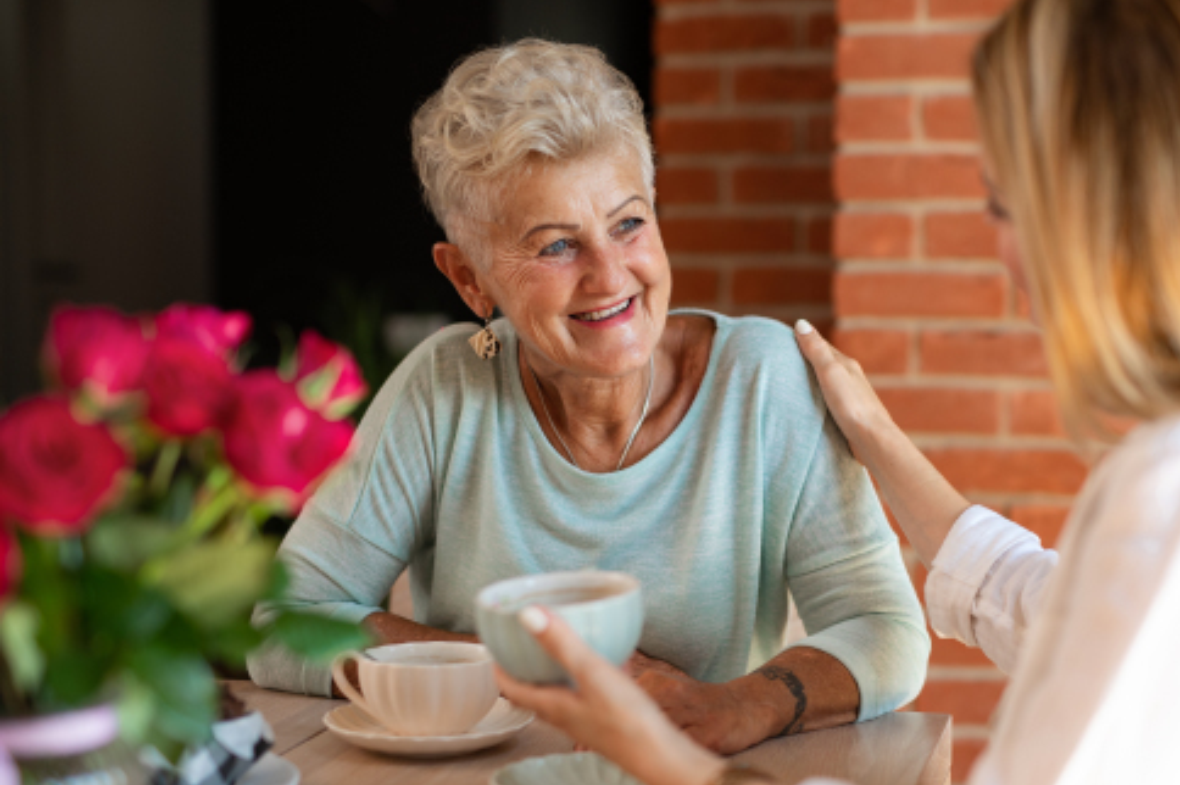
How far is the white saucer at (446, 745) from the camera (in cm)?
117.5
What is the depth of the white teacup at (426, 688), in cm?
116.6
